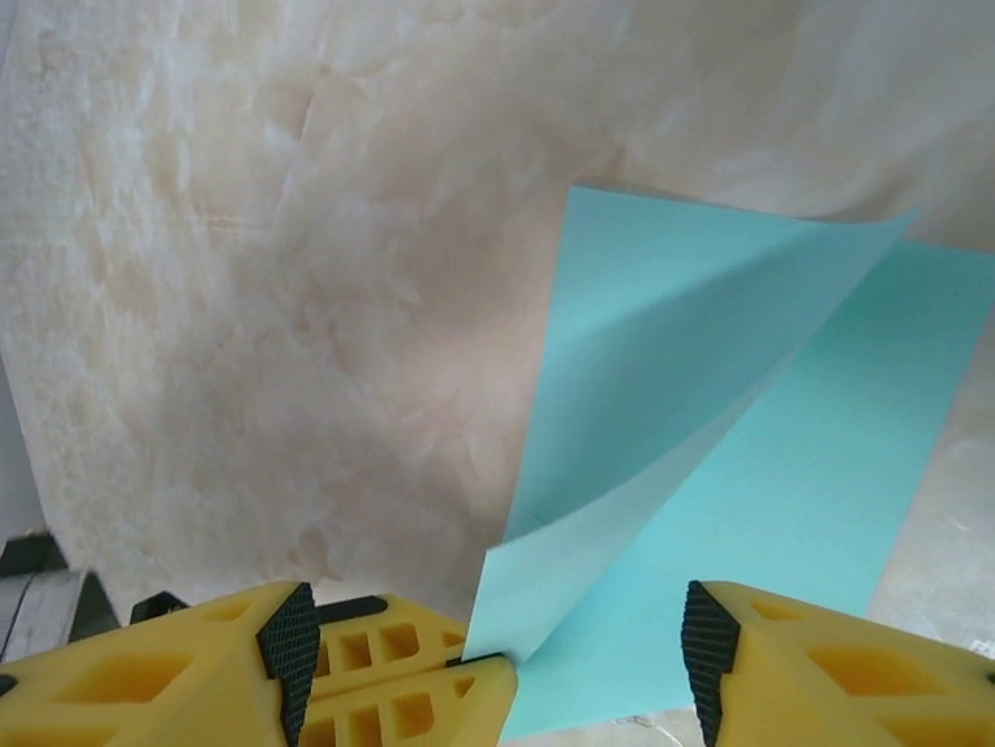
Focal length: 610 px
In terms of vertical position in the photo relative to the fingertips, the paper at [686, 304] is further up.
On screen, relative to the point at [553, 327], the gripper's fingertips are lower.
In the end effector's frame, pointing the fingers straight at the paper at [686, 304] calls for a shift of 2 inches to the right and 1 inch up.
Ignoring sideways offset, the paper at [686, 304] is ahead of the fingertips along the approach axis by 3 inches.
